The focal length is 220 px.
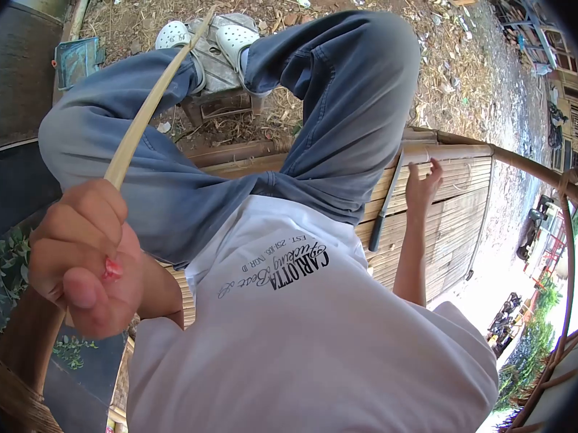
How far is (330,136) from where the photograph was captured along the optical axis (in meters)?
0.268

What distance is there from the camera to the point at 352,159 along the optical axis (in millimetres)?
277

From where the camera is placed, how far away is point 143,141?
9.58 inches

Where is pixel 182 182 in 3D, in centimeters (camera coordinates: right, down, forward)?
(-14.2, -4.5, 27.2)

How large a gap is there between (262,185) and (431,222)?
0.648 meters

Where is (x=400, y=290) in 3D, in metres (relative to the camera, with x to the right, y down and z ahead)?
(0.217, 0.143, 0.373)

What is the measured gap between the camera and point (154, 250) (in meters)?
0.266

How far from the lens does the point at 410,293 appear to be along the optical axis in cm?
35.8

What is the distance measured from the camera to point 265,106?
984mm

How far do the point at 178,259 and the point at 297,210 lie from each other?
19.5 cm

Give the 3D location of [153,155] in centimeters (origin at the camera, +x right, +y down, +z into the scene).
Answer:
(-18.3, -8.3, 25.4)

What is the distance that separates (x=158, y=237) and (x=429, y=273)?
0.945 m

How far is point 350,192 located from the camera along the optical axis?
312 mm

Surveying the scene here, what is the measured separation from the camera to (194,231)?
29.4 cm

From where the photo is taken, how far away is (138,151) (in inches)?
9.25
